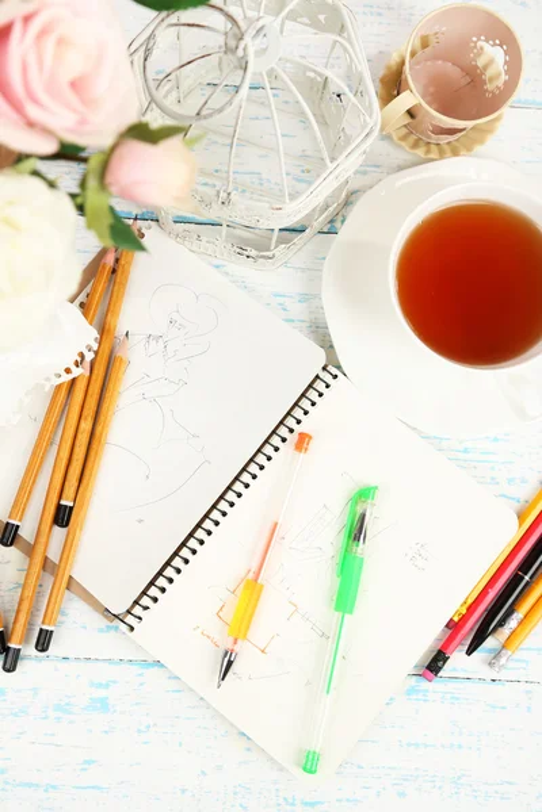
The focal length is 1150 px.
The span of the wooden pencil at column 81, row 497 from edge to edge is 0.6 cm.
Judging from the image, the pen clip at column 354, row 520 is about 5.1 cm long.
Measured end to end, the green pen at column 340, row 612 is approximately 14.9 cm.
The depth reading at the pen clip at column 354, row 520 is 59.5 cm.
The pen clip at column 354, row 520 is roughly 0.5 cm across.
